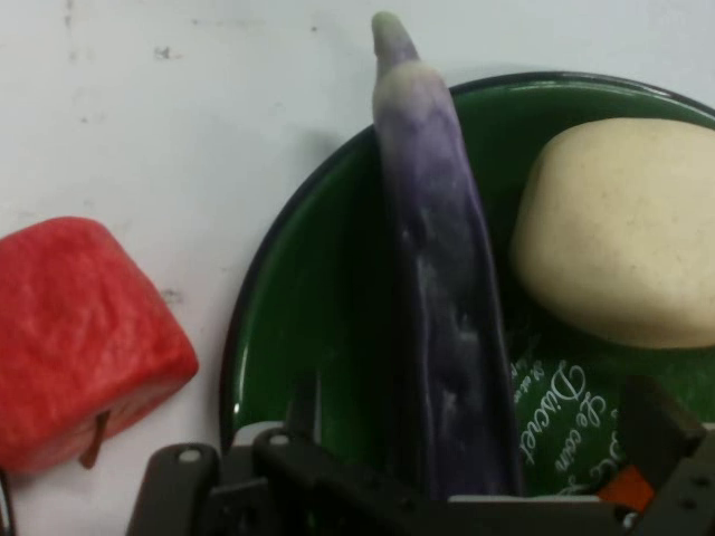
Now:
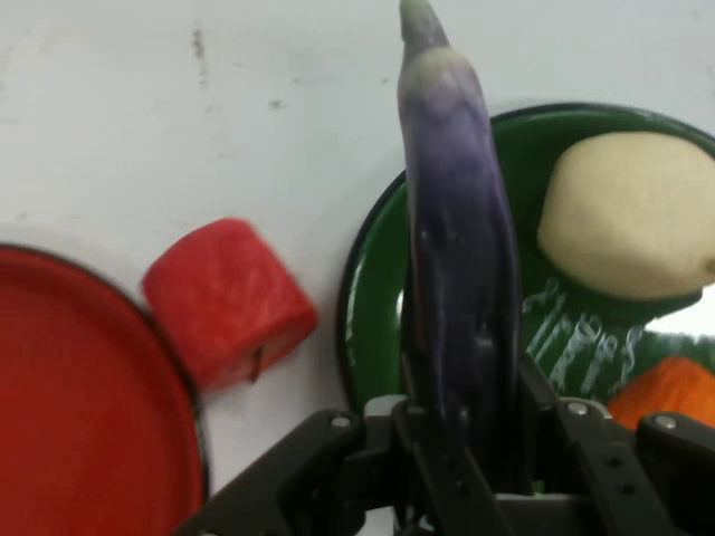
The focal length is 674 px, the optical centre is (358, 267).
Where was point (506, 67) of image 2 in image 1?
[476, 21]
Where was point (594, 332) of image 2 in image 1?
[575, 389]
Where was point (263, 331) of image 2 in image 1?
[98, 394]
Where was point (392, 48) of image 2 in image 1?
out of view
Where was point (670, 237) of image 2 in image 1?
[699, 274]
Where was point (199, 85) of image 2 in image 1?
[61, 24]
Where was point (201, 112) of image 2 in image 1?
[62, 61]
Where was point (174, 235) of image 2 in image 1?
[14, 230]
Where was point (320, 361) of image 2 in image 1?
[206, 414]
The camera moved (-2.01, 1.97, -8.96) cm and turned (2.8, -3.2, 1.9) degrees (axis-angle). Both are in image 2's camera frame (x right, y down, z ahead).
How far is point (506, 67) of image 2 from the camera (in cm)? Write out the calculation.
Match in image 1: (476, 21)
Lens distortion: small
Without the rotation = (476, 21) rotated by (-2.8, 3.2, -1.9) degrees = (505, 51)
Shift in y = 51 - 67 = -16 px
Pixels from centre = 51 - 267 = -216 px
Depth = (focal length × move down - pixels from centre × move ahead) / shift = (674 × 1.97 - (-216) × (-8.96)) / (-16) = (1327.78 - 1935.36) / (-16) = -607.58 / (-16) = 38.0 cm
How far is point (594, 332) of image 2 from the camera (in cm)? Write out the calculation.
Match in image 1: (575, 389)
Lens distortion: small
Without the rotation = (575, 389) rotated by (-2.8, 3.2, -1.9) degrees = (624, 418)
Shift in y = 418 - 332 = 86 px
Pixels from centre = 418 - 267 = 151 px
Depth = (focal length × move down - pixels from centre × move ahead) / shift = (674 × 1.97 - 151 × (-8.96)) / 86 = (1327.78 - (-1352.96)) / 86 = 2680.74 / 86 = 31.2 cm
